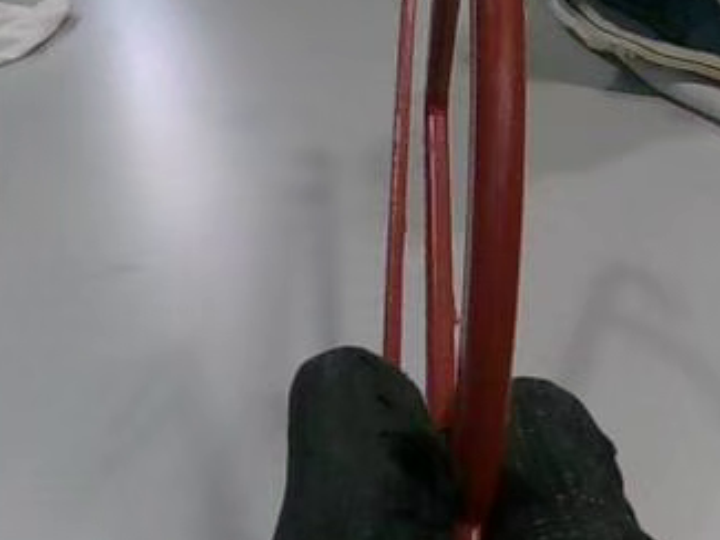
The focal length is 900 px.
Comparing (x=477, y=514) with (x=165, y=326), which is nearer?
(x=477, y=514)

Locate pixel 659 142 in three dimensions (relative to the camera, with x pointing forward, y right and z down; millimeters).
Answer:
(345, 117, -49)

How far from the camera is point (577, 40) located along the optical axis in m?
0.441

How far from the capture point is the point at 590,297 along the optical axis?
26.4 cm

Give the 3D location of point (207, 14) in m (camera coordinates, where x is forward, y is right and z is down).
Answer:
(0.534, -0.087, -0.149)

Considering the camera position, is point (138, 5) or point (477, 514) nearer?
point (477, 514)

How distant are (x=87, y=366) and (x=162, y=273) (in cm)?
5.0

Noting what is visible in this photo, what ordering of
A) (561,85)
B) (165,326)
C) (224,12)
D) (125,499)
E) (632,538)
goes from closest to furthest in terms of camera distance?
(632,538) < (125,499) < (165,326) < (561,85) < (224,12)

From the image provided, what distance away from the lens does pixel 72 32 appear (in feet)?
1.749

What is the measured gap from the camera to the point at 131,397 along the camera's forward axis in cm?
24.3

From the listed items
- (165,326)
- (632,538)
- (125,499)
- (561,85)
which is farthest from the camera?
(561,85)

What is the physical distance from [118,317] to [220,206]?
0.071m

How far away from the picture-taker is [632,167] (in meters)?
0.330

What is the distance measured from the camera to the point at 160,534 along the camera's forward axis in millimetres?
201

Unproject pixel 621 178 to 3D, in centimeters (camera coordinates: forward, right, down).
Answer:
(32.4, 9.6, -3.3)

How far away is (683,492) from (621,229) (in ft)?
0.379

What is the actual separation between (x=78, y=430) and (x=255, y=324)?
2.40 inches

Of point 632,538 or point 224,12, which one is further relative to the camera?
point 224,12

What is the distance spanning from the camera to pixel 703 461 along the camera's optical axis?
206 millimetres

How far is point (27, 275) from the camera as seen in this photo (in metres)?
0.303

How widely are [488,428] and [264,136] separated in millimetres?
322

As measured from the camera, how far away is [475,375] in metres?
0.071

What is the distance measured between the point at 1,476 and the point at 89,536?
1.35 inches
